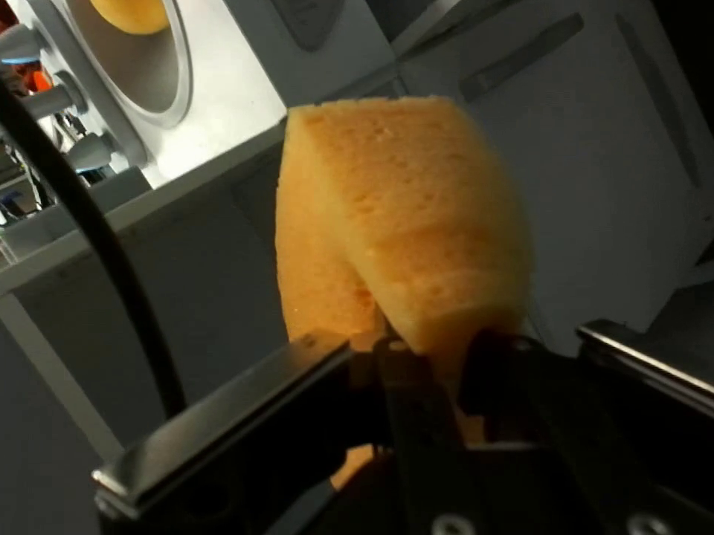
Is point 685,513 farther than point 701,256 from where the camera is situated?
No

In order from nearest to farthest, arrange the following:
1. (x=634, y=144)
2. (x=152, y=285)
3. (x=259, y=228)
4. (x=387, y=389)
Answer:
(x=387, y=389) → (x=634, y=144) → (x=152, y=285) → (x=259, y=228)

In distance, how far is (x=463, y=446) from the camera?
8.9 cm

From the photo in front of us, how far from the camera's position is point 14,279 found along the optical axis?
20.2cm

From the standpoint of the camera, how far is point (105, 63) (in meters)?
0.394

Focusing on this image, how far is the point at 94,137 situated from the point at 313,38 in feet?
0.770

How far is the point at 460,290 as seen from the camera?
124 mm

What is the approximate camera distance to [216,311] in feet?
1.696

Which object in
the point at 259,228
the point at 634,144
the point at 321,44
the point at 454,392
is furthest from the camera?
the point at 259,228

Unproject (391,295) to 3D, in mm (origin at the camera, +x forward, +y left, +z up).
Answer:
(123, -8, -6)

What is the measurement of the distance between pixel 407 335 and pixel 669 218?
408mm

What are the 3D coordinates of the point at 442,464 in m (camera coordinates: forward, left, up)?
(0.082, -0.013, -0.029)

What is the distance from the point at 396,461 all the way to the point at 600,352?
6.2cm

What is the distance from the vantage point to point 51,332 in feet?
0.721

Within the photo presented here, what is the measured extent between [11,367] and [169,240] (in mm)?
299

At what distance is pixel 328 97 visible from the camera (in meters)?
0.285

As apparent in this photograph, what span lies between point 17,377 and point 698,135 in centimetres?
52.9

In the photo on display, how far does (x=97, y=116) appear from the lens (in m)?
0.412

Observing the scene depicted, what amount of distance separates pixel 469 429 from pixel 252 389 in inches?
2.16

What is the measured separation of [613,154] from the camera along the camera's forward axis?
0.419 meters

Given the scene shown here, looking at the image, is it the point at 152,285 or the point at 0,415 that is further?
the point at 152,285

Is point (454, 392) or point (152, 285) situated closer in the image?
point (454, 392)

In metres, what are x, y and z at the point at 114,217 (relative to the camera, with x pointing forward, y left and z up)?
(0.223, 0.102, 0.021)
